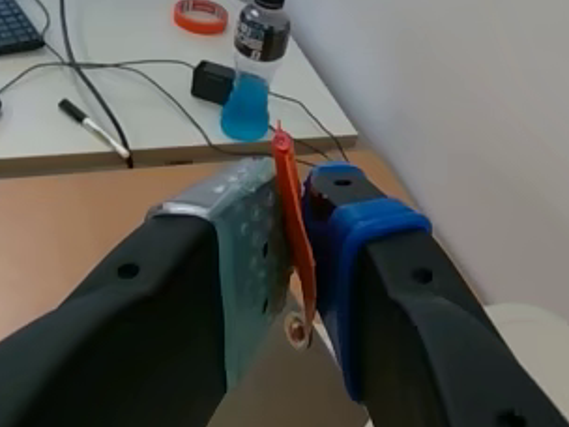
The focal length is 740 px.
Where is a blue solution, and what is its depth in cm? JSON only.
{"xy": [248, 109], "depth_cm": 103.0}
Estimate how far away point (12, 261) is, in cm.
78.3
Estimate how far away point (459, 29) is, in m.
0.93
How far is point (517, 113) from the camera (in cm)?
84.9
